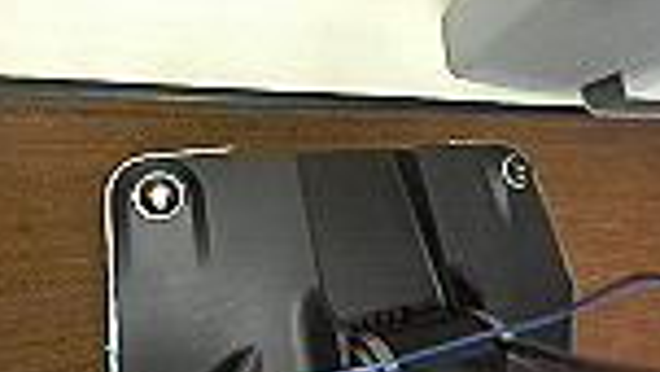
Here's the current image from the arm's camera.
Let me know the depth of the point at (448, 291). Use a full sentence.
The range from the camera to the point at (448, 291) is 54.5 cm.

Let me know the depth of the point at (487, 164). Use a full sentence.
The range from the camera to the point at (487, 164) is 63.9 cm.

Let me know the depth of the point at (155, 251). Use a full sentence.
The range from the camera to the point at (155, 251) is 42.5 cm.

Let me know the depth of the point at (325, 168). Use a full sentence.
The range from the camera to the point at (325, 168) is 57.8 cm.

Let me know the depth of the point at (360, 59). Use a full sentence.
The range from the camera to the point at (360, 59) is 91.5 cm.

